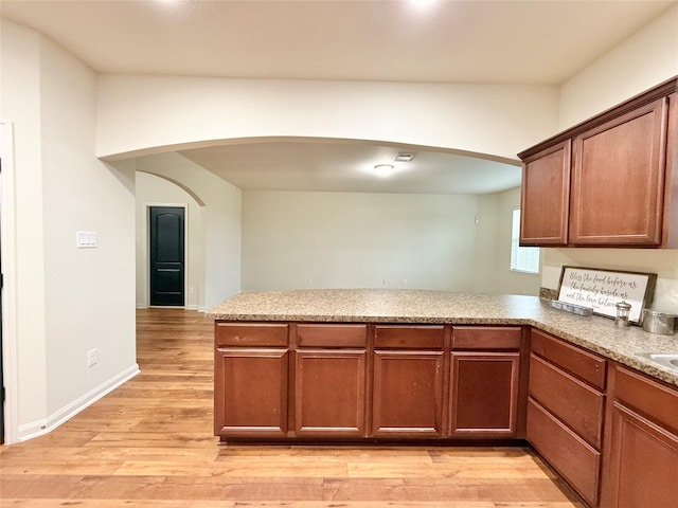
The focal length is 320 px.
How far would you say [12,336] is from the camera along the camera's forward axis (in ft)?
6.79

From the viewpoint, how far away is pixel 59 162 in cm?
226

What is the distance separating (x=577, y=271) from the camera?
2.37 m

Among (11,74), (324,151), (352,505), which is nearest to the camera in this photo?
(352,505)

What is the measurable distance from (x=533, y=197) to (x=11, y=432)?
3912 millimetres

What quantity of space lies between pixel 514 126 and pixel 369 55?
1332 mm

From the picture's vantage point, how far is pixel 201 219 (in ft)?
18.9

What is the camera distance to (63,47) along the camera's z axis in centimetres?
224

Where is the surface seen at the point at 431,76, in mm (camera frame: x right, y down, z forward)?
(720, -1379, 2508)

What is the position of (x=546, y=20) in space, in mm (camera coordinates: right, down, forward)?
(1200, -1354, 1871)

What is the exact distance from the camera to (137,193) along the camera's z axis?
6090mm

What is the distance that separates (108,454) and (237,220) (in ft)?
19.4

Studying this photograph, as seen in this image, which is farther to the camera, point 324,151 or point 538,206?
point 324,151

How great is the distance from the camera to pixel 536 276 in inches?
242

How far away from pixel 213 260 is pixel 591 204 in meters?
5.69

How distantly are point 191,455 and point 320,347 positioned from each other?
105 centimetres

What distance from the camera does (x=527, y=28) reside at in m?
1.93

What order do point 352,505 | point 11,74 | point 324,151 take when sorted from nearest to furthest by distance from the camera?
point 352,505 < point 11,74 < point 324,151

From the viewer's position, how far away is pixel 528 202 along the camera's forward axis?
247 centimetres

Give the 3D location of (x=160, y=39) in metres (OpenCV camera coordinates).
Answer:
(-1.17, -1.40, 2.11)

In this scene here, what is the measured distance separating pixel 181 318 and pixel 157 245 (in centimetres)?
167

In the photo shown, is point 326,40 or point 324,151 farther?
point 324,151
